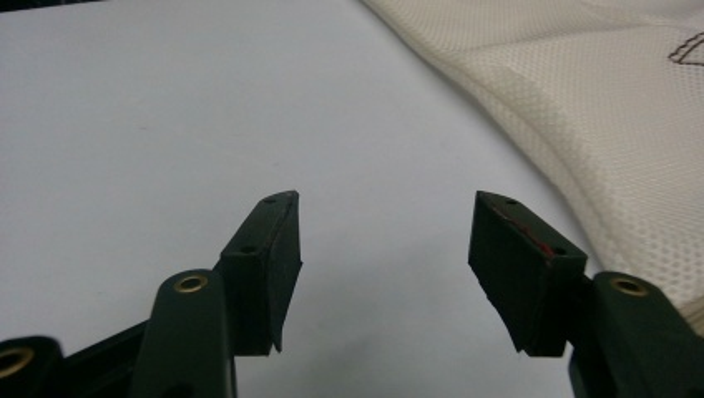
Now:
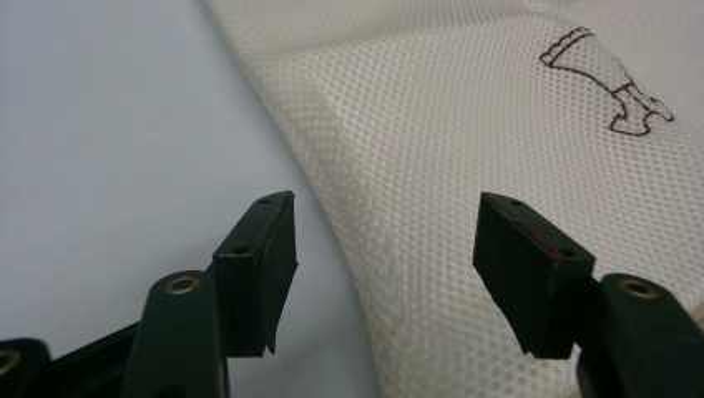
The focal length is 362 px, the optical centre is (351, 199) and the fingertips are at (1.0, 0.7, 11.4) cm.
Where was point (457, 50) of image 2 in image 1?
[599, 50]
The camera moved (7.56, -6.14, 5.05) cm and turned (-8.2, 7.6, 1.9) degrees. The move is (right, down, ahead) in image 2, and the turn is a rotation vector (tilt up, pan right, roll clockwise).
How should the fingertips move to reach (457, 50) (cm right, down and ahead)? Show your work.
Match in image 1: (599, 50)
Lens distortion: small
With the camera's turn undone = (599, 50) rotated by (8.2, -7.6, -1.9) degrees = (543, -7)
Parallax in x = 543 - 457 = 86 px
Pixels from centre = 543 - 351 = 192 px
Depth = (focal length · move right - pixels from centre · move ahead) / parallax = (362 · 7.56 - 192 · 5.05) / 86 = (2736.72 - 969.6) / 86 = 1767.12 / 86 = 20.5 cm
Right of the camera = (x - centre x) · depth / focal length = (457 - 351) · 20.5 / 362 = 6.0 cm
Down from the camera = (y - centre y) · depth / focal length = (50 - 199) · 20.5 / 362 = -8.4 cm
Offset = (right, down, depth) - fingertips = (6.0, -8.4, 20.5) - (1.0, 0.7, 11.4) = (5.0, -9.1, 9.1) cm
Between the fingers? no
